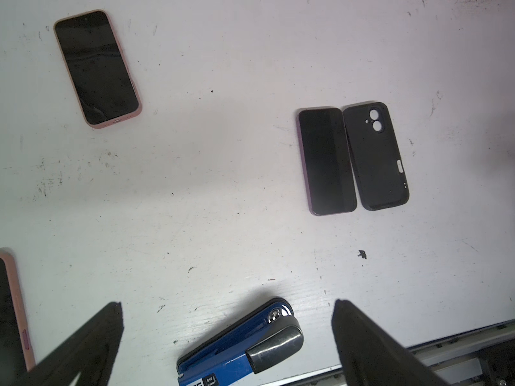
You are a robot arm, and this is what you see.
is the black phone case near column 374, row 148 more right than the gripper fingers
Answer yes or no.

Yes

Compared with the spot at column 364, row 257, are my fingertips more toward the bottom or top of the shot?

The fingertips are nearer the bottom of the shot than the spot at column 364, row 257.

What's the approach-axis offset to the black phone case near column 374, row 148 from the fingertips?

In the gripper's forward direction, the gap from the tips to the black phone case near column 374, row 148 measures 26.0 centimeters.

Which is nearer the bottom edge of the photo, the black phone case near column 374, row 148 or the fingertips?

The fingertips are closer to the bottom edge than the black phone case near column 374, row 148.

